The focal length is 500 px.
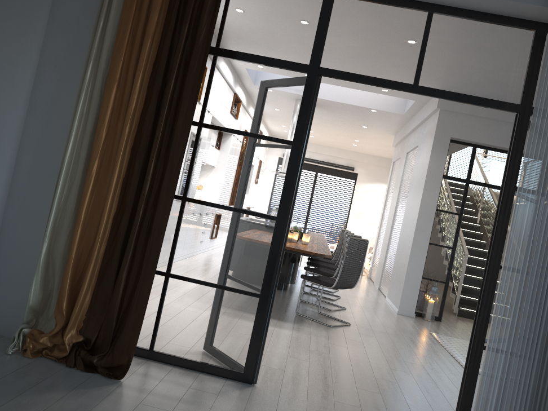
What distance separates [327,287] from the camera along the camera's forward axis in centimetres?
559

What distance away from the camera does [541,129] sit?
9.66ft

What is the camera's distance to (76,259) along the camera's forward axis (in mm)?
3075

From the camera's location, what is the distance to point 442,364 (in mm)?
4931

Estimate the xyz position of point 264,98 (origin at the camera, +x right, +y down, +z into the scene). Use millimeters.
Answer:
(-66, -721, 3345)

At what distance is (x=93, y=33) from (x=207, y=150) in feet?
3.39

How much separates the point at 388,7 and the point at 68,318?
284 centimetres

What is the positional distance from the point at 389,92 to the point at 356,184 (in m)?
7.80

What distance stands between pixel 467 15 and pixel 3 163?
3122 millimetres

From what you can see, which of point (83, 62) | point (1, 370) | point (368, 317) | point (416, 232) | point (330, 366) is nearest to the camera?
point (1, 370)

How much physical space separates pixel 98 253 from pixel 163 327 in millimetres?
685

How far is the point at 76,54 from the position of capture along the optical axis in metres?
3.23

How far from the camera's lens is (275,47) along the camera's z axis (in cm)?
334

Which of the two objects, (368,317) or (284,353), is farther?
(368,317)

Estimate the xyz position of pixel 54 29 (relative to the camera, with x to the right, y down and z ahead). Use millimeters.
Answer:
(-1435, -1154, 3248)

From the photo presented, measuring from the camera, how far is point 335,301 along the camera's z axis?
727cm

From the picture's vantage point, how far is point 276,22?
3346 millimetres

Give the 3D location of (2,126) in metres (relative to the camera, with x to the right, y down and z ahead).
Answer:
(-1.66, -0.48, 3.05)

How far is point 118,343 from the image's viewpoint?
2942mm

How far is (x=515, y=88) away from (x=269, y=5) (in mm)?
1711

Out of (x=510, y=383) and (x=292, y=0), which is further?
(x=292, y=0)

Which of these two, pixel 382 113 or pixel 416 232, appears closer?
pixel 416 232

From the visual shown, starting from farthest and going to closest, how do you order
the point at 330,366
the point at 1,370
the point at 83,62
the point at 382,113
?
1. the point at 382,113
2. the point at 330,366
3. the point at 83,62
4. the point at 1,370
